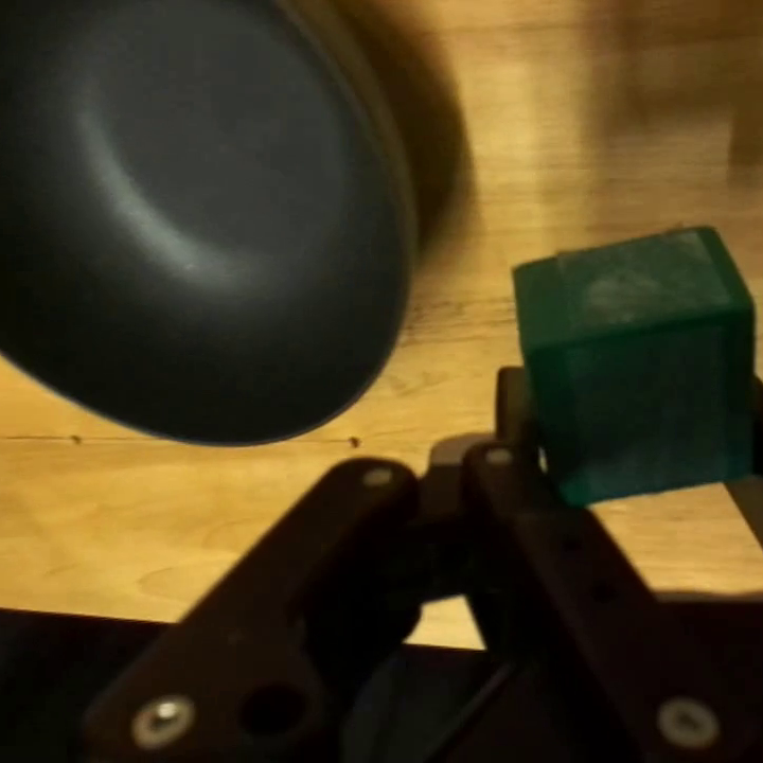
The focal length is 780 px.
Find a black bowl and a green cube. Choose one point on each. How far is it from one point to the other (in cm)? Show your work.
Black bowl: at (173, 253), depth ≈ 28.7 cm
Green cube: at (644, 371), depth ≈ 13.4 cm
Difference in the image plane ≈ 15.2 cm
Depth difference = 28.7 - 13.4 = 15.3 cm
Total distance = sqrt(difference in the image plane^2 + depth difference^2) = sqrt(15.2^2 + 15.3^2) = 21.6 cm
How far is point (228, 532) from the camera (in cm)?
40.3
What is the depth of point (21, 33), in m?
0.24
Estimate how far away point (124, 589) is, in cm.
45.7
